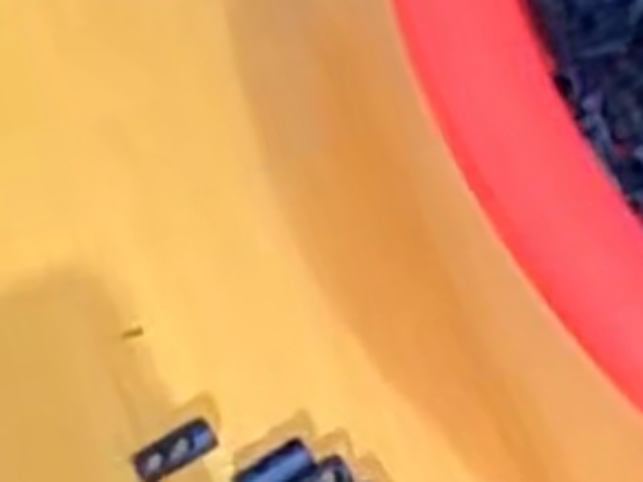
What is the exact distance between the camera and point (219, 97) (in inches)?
15.82

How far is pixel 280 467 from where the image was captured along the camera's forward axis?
379 mm

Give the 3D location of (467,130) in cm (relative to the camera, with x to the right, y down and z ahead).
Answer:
(2.6, -2.0, 30.0)

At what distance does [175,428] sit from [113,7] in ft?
0.341

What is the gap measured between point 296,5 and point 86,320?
0.294 ft

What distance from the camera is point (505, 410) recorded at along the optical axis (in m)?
0.387

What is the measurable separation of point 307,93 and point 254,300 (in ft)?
0.169

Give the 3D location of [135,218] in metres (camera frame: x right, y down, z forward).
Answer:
(-0.044, -0.005, 0.396)

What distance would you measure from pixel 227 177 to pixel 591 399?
10.0 cm

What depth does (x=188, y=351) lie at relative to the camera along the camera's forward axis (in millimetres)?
392

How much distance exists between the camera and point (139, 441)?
38.5cm

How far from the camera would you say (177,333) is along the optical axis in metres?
0.392

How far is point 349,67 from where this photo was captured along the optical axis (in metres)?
0.401

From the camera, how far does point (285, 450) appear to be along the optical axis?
1.248 ft

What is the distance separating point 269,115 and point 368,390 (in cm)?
7.0

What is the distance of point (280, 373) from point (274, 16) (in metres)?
0.085

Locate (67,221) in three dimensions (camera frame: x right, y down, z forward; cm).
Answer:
(-5.9, -0.5, 39.4)

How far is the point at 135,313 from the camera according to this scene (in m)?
0.392
